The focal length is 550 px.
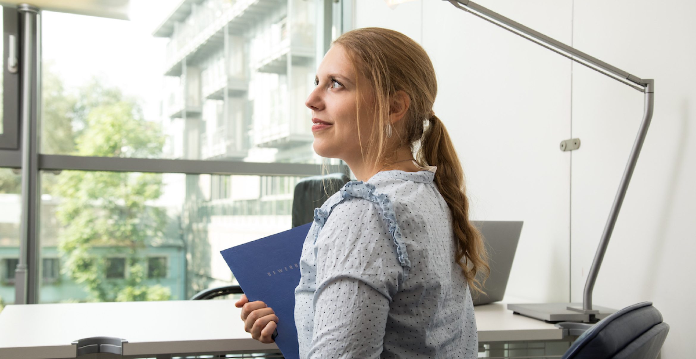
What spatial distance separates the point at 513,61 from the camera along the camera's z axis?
2.18 m

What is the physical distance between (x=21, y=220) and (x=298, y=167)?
156 cm

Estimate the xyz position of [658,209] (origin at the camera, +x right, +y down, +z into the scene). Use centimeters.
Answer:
(85, 8, 151)

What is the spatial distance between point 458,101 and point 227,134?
1579 mm

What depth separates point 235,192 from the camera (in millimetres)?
3434

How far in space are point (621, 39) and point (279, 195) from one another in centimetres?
232

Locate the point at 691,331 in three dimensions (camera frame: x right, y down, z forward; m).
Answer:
(0.87, 0.39, 1.40)

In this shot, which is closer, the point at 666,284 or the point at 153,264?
the point at 666,284

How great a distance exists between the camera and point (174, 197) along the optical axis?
330 centimetres

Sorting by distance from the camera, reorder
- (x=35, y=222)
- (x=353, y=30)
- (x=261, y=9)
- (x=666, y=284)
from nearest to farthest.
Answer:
1. (x=353, y=30)
2. (x=666, y=284)
3. (x=35, y=222)
4. (x=261, y=9)

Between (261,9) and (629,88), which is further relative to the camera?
(261,9)

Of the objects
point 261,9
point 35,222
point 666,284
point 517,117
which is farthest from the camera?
point 261,9

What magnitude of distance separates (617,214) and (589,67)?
16.4 inches

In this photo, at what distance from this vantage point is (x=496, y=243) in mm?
1806

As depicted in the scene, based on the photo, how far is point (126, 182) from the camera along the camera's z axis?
320cm

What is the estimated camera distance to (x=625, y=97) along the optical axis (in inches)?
64.3

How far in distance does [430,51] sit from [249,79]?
1293mm

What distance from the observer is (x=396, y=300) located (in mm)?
672

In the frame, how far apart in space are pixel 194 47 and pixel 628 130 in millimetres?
2701

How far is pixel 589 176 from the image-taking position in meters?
1.78

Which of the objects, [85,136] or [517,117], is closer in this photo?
[517,117]

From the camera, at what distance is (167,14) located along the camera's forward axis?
3.43 metres

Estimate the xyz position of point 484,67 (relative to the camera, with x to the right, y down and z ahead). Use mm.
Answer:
(591, -487, 2391)
